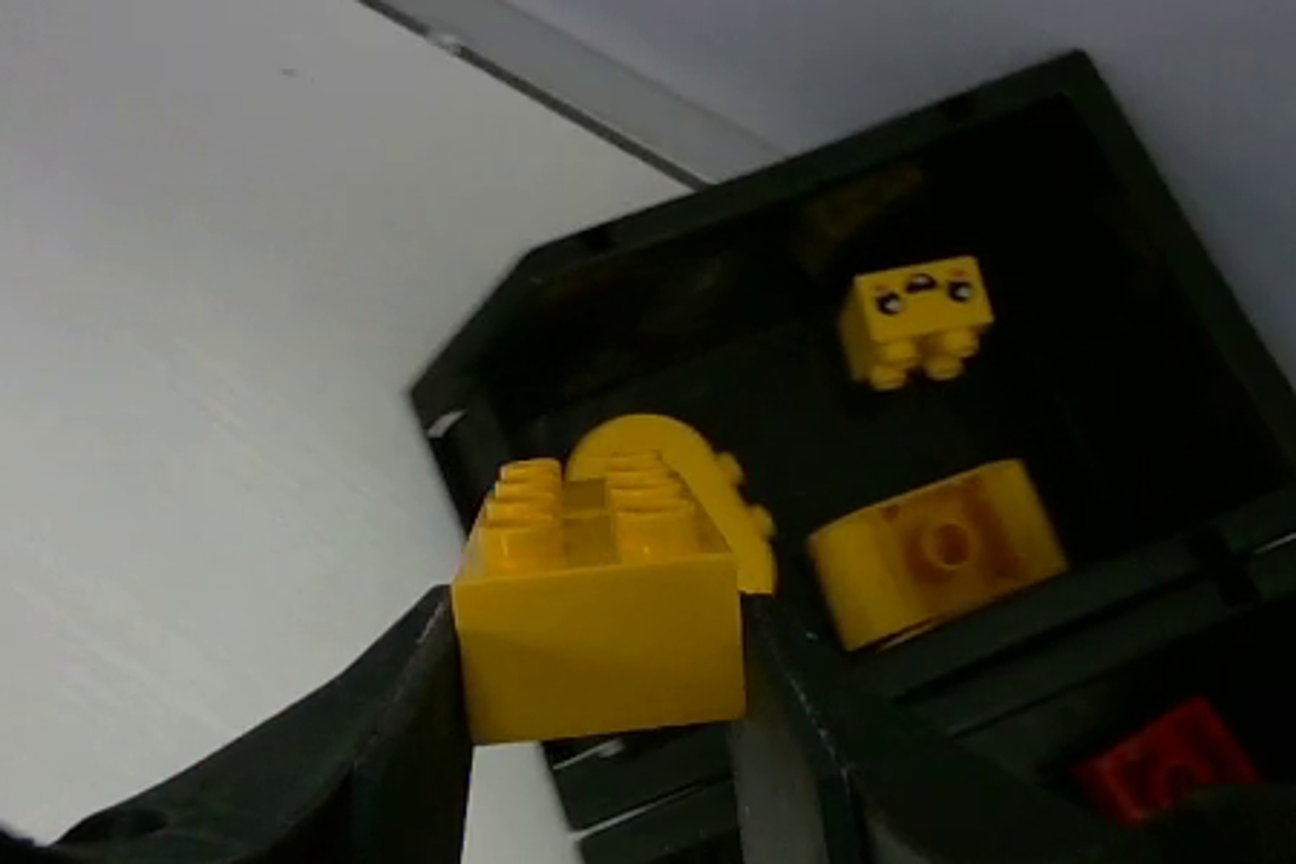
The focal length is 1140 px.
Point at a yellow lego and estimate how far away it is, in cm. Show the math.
Location: (934, 554)
Opposite edges: (824, 595), (1045, 512)
Apparent span = sqrt((1045 - 824)^2 + (595 - 512)^2) = 236 px
True span ≈ 6.0 cm
Depth = focal length * true span / apparent span = 1140 * 6.0 / 236 = 29.0 cm
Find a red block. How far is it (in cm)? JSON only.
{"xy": [1182, 750], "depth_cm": 26.9}
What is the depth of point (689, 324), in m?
0.301
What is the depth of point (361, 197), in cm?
34.7
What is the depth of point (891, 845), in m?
0.066
